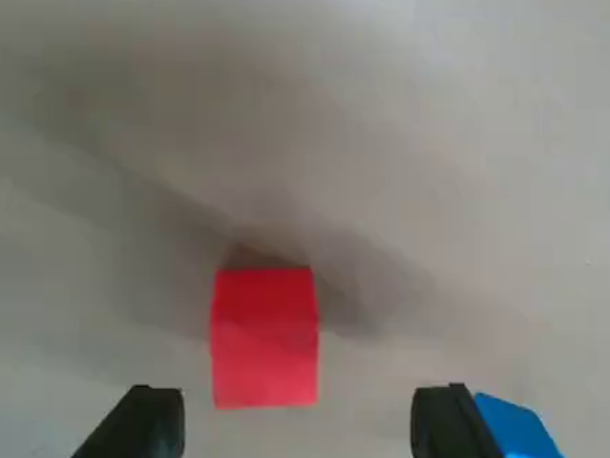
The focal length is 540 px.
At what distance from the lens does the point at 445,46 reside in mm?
171

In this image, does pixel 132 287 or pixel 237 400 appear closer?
pixel 237 400

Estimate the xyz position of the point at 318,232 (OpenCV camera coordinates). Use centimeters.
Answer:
(0.5, 0.1, 19.6)

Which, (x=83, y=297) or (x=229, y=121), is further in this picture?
(x=83, y=297)

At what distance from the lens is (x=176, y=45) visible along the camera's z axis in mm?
166

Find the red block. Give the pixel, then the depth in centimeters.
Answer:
(264, 335), 16.9 centimeters

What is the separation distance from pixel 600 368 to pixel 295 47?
7.72 inches

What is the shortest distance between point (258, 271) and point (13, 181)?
0.284 feet

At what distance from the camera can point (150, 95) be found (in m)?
0.17

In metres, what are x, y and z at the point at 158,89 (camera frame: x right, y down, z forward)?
(-0.046, -0.044, 0.170)

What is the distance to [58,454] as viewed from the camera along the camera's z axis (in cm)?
23.1

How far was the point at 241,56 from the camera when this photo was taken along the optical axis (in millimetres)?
168

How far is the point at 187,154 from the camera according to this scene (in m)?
0.18

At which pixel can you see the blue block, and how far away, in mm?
[519, 433], 223 mm

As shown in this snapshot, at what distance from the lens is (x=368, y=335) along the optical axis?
0.714 feet

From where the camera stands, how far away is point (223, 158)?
0.18 meters

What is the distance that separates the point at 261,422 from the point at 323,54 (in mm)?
154

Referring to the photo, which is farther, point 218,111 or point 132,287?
point 132,287

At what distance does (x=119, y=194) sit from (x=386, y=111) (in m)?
0.09
